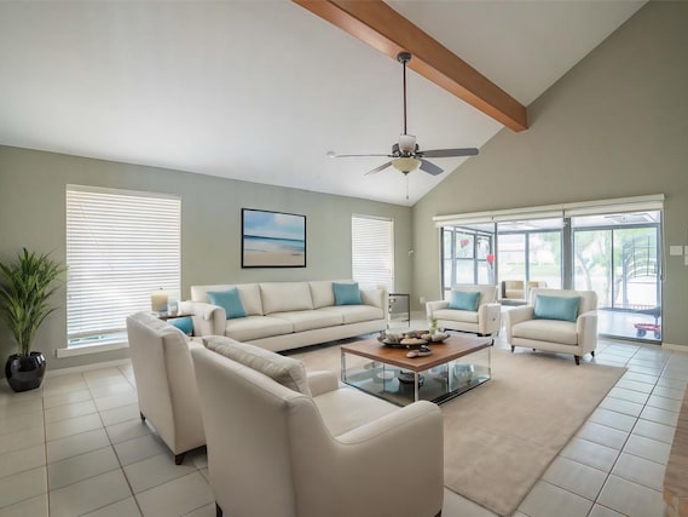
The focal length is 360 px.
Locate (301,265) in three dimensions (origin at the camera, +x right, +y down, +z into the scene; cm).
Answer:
(-71, 12, 627)

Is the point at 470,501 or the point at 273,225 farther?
the point at 273,225

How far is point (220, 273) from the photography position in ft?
17.6

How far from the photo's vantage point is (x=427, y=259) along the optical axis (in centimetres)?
779

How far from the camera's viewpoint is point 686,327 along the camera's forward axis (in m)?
4.63

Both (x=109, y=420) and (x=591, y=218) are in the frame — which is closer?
(x=109, y=420)

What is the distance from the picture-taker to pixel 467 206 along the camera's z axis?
22.8 ft

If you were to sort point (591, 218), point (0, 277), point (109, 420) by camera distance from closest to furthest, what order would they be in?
1. point (109, 420)
2. point (0, 277)
3. point (591, 218)

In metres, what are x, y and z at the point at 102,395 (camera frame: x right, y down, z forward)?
(-2.27, 1.29, 3.55)

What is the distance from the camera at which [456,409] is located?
2.97m

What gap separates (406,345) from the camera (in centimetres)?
348

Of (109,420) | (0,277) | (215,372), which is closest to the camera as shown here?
(215,372)

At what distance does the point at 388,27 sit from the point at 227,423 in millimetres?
3595

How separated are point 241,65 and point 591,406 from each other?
444cm

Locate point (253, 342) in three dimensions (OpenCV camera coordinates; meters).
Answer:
(-1.09, 1.01, 4.49)

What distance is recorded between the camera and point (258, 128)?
4.59 meters

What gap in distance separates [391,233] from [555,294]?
142 inches

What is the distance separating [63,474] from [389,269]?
616 centimetres

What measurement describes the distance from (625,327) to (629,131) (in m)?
2.91

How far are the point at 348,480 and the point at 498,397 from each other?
2363 mm

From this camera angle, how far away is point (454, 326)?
567 centimetres

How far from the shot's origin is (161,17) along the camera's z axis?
9.86 ft

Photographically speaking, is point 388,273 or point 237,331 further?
point 388,273
